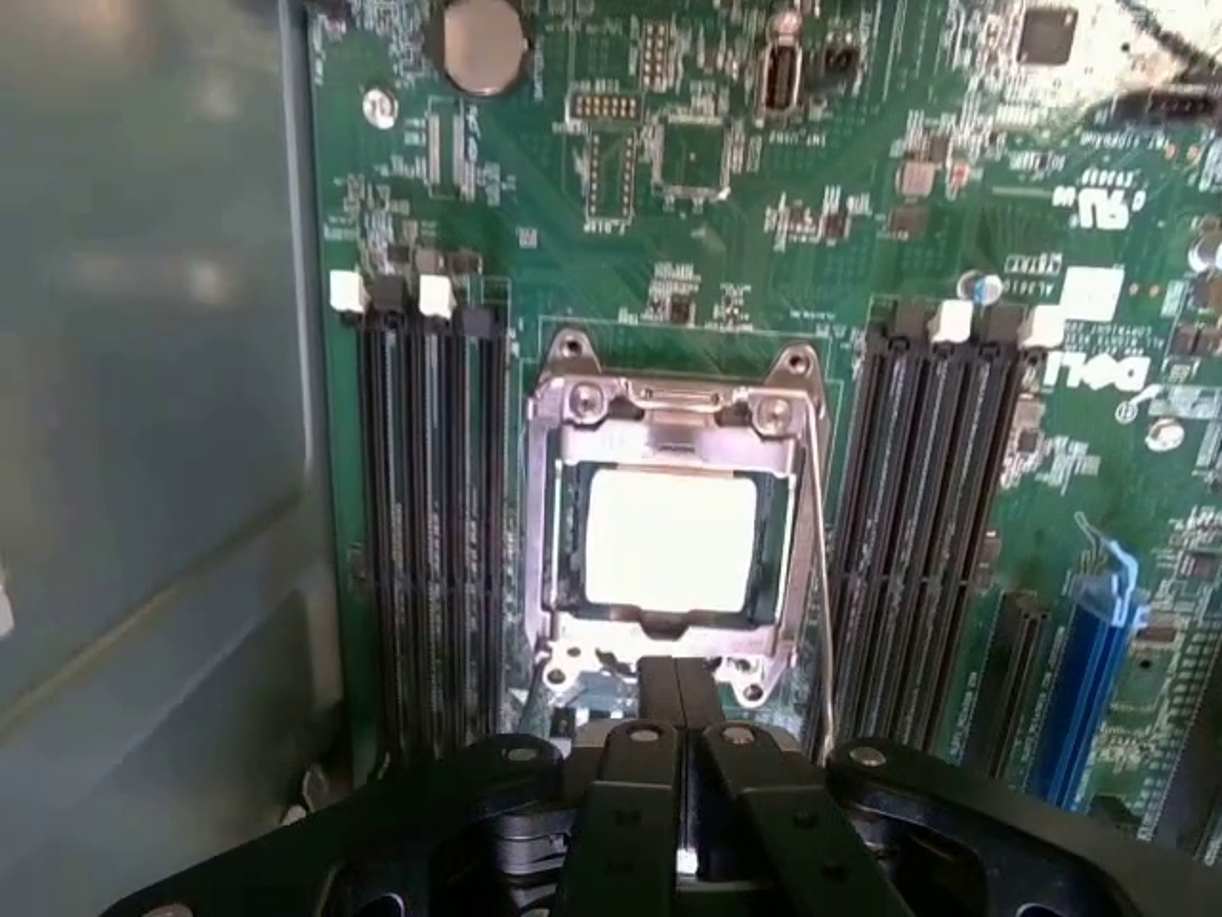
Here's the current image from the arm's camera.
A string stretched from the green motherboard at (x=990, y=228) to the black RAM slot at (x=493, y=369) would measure 12.1 cm.
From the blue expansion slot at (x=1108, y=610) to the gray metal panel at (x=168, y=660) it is 21.2 cm.
